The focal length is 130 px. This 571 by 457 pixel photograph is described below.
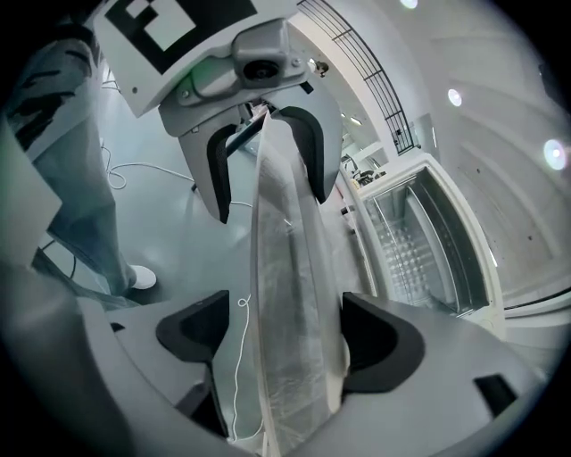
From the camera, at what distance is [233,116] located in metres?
0.074

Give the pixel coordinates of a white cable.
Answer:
(155, 167)

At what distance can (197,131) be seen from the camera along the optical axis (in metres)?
0.074

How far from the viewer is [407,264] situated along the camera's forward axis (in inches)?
13.72

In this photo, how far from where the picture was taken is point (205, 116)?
0.068m

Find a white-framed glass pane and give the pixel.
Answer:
(429, 241)

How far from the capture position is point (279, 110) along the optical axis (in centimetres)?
7.4

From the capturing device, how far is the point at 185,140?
0.246 ft

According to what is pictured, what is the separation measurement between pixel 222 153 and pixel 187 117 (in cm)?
4.0

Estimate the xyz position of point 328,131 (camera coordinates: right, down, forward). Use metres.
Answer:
(0.034, -0.072, 0.087)

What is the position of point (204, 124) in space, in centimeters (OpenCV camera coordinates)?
(-5.5, -7.1, 7.2)

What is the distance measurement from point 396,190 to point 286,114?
345mm

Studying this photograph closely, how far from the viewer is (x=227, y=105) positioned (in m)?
0.067

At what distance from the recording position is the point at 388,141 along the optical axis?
342.2cm
